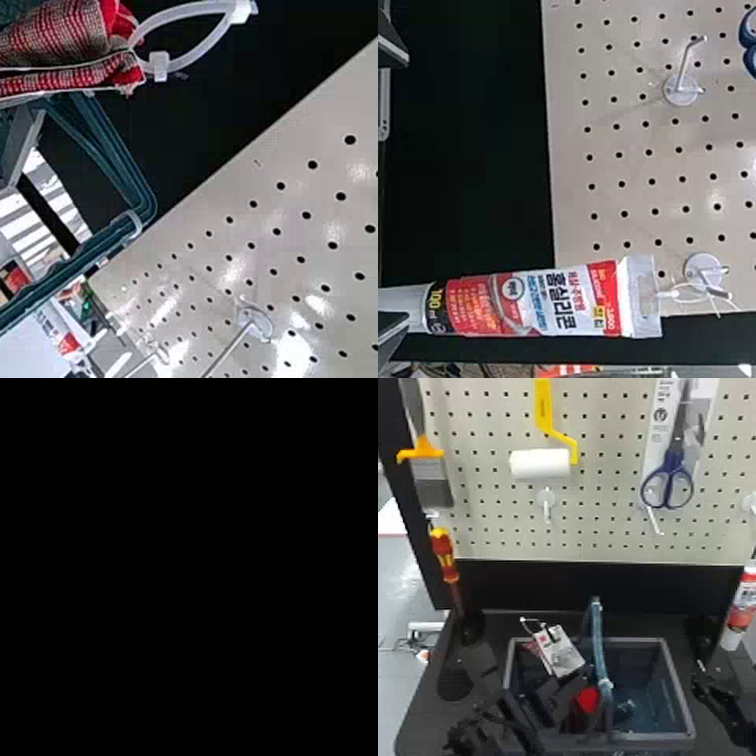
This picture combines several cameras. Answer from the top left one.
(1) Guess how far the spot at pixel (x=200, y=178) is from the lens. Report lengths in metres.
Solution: 0.341
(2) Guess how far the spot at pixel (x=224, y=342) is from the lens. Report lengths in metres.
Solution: 0.376
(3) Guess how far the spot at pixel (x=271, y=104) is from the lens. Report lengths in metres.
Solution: 0.280
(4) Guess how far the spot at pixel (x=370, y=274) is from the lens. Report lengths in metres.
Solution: 0.267
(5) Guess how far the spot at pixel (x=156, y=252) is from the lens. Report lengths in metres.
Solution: 0.376
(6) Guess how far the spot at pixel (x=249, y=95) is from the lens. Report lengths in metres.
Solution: 0.288
